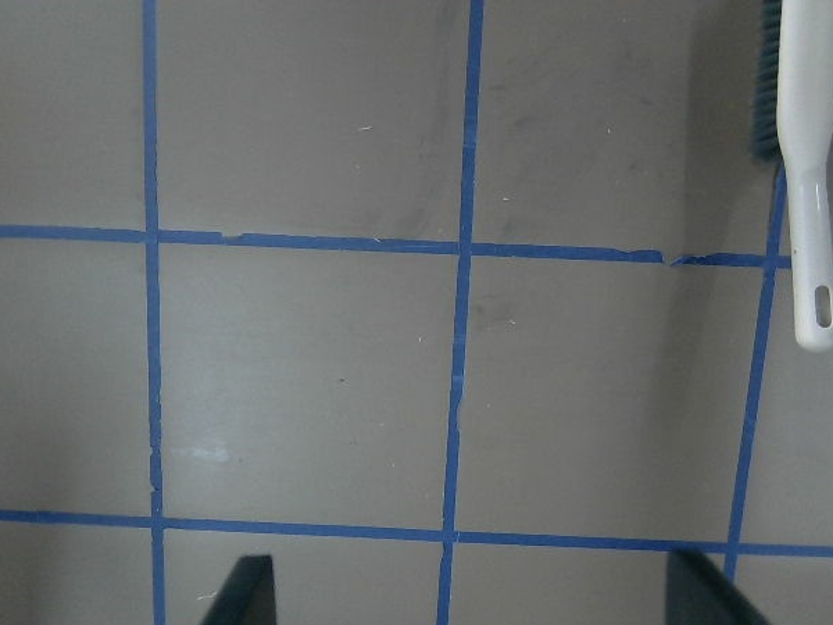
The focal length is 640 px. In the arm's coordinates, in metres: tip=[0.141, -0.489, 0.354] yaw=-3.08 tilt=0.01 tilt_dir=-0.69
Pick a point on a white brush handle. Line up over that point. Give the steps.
White brush handle: at (810, 21)
Where the gripper would land: (441, 364)
Error right in the picture ~ 0.243 m
Error up in the picture ~ 0.231 m
Picture right, in the arm's axes = (cos(yaw), sin(yaw)) = (cos(-3.08), sin(-3.08)) = (-0.998, -0.062)
Picture up, in the arm's axes = (-sin(yaw), cos(yaw)) = (0.062, -0.998)
Move = error right * picture right + error up * picture up = 0.243 * (-0.998, -0.062) + 0.231 * (0.062, -0.998) = (-0.228, -0.246) m
New position = tip + move = (0.141, -0.489) + (-0.228, -0.246) = (-0.087, -0.735) m
Distance to move = sqrt((-0.228)**2 + (-0.246)**2) = 0.335 m
Lined up before moving (within 0.02 m)? 0.335 >= 0.02, so no
